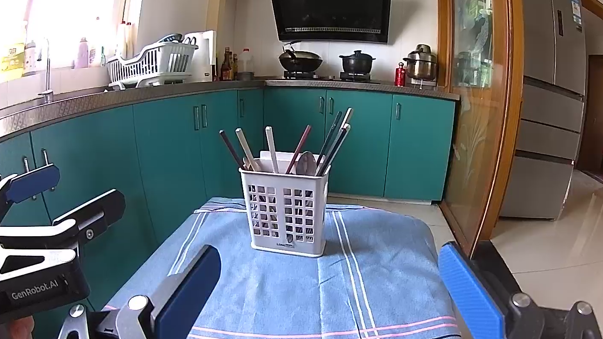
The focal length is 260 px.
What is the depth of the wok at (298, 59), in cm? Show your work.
Physical span ≈ 31.1 cm
Endpoints: (278, 59), (322, 61)
Span in the image = √((322 - 278)² + (61 - 59)²) = 44 px
Distance = focal length · physical span / span in the image = 260 · 31.1 / 44 = 183.8 cm
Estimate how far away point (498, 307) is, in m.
0.065
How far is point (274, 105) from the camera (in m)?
1.685
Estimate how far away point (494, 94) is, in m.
1.046
